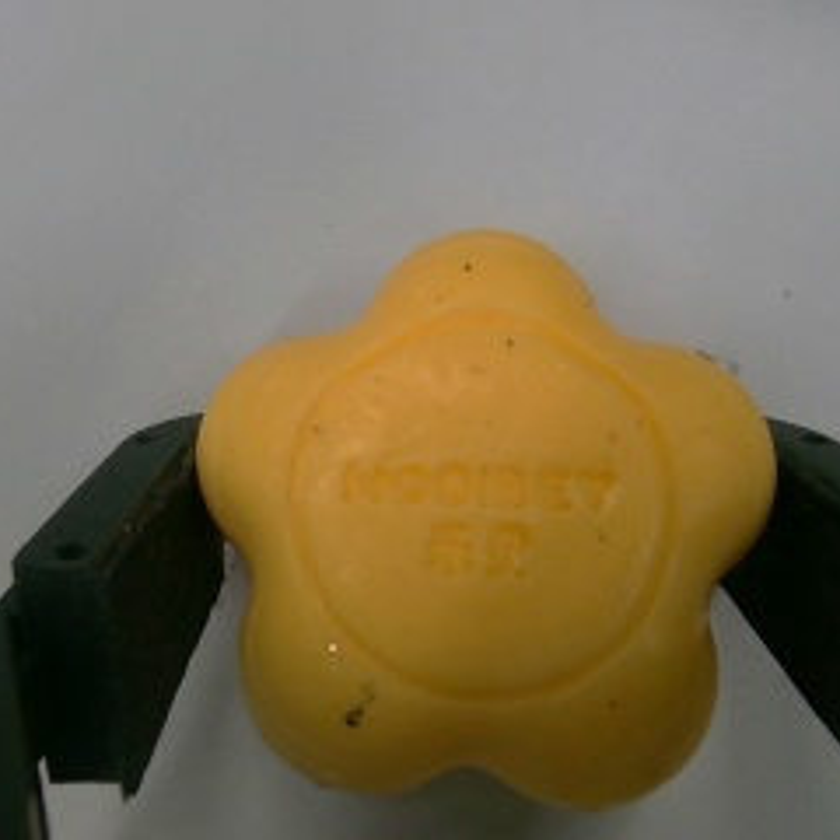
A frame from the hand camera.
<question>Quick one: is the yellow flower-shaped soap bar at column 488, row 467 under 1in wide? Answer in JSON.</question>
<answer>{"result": false}</answer>
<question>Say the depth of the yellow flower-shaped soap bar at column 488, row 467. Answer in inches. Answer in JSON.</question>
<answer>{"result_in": 2.6}</answer>
